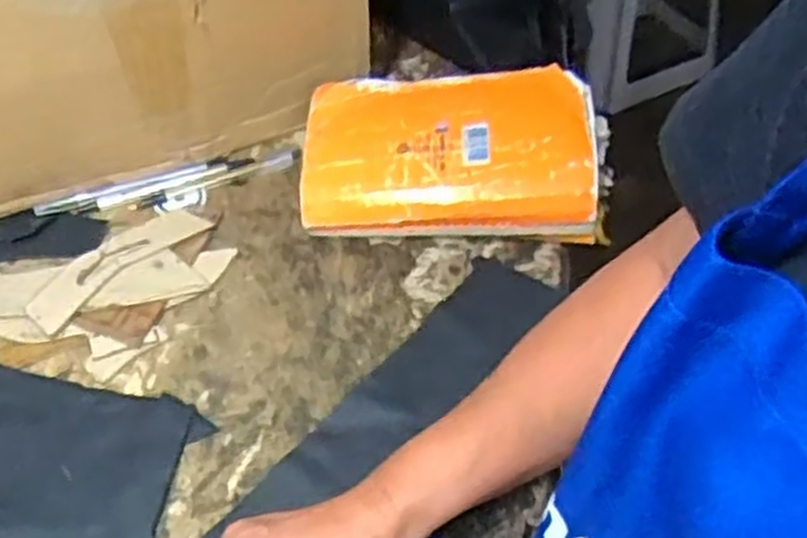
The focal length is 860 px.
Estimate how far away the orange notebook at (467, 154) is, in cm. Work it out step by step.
Edge pixels: (302, 148), (598, 154)
Physical size ~ 21.2 cm
Size in the image = sqrt((598 - 302)**2 + (154 - 148)**2) = 296 px
Distance from the camera = focal length * physical size / size in the image = 860 * 21.2 / 296 = 61.6 cm
